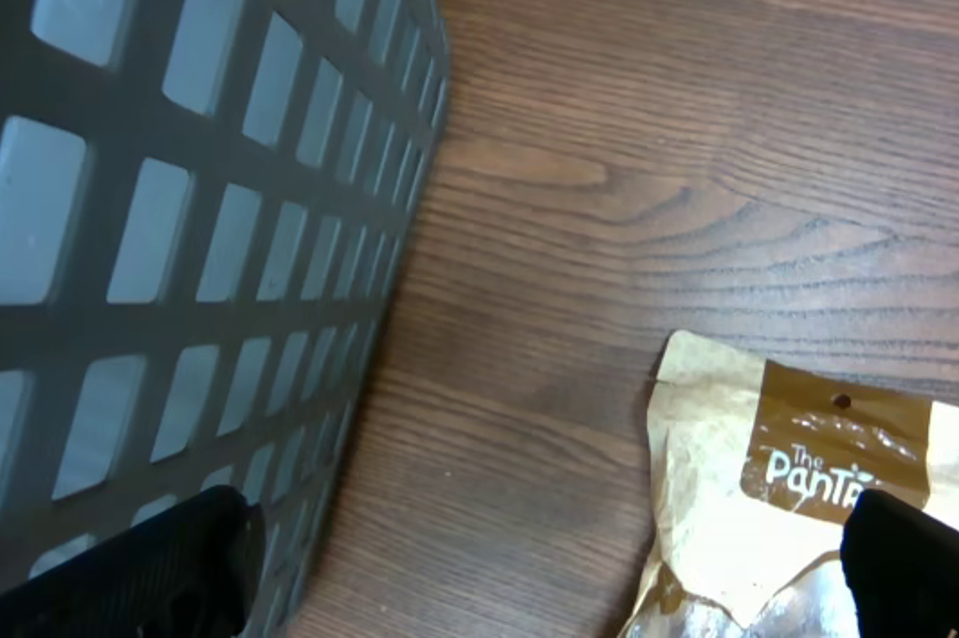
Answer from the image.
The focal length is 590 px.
Is a small leftward camera yaw a good way to centre the grey basket near [200, 125]? yes
Is the snack bag near [774, 438] closer to the image's right edge than to its left edge? yes
Is the strip of image to the left of the snack bag near [774, 438] narrower than the strip to its right? no
